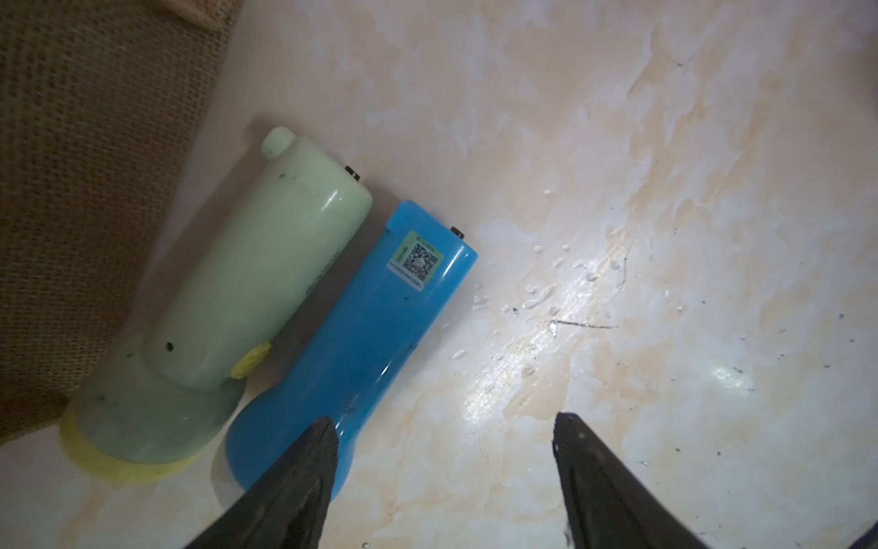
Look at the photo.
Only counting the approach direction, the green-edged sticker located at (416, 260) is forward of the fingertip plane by 3.4cm.
